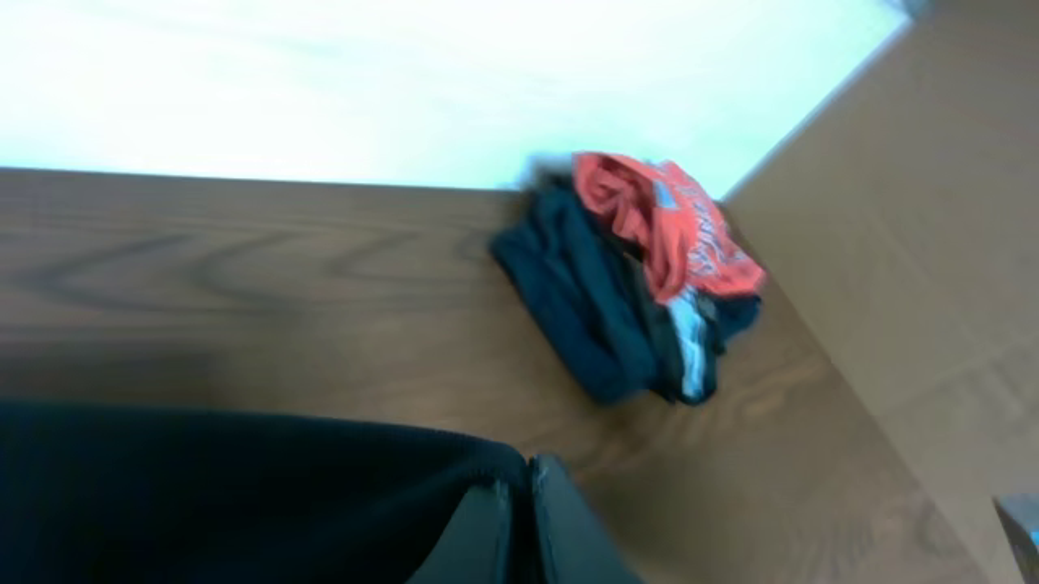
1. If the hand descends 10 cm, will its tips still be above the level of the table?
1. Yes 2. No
1
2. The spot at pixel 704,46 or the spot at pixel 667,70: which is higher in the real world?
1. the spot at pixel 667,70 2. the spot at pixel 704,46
2
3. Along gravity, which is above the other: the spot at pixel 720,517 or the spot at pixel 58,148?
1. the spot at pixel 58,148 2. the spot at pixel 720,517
1
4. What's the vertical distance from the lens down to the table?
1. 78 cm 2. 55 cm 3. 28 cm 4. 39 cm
4
